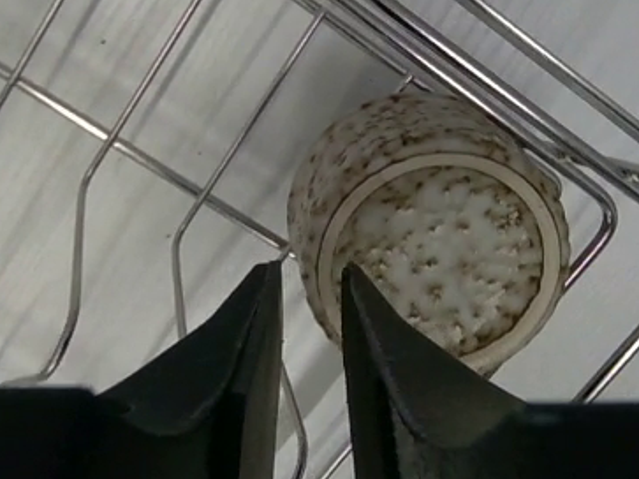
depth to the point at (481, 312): 17.3 cm.
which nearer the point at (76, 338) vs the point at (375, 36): The point at (375, 36).
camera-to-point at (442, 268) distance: 16.9 cm.
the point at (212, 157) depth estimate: 22.4 cm.
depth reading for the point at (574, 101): 22.2 cm.
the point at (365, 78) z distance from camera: 21.6 cm.
